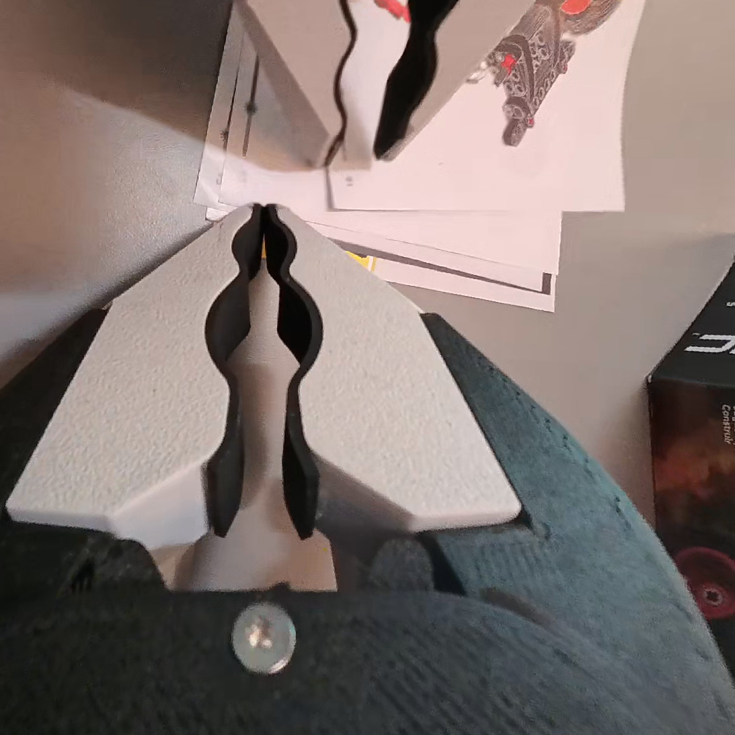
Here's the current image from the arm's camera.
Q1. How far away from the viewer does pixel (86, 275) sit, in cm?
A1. 12.5 centimeters

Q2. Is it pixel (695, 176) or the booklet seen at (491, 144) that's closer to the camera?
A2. the booklet seen at (491, 144)

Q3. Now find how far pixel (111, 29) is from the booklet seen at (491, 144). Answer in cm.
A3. 12.8 centimeters

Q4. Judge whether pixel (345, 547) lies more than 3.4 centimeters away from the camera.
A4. yes

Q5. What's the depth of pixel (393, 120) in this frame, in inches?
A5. 5.3 inches

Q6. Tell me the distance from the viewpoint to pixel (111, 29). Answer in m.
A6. 0.119 meters

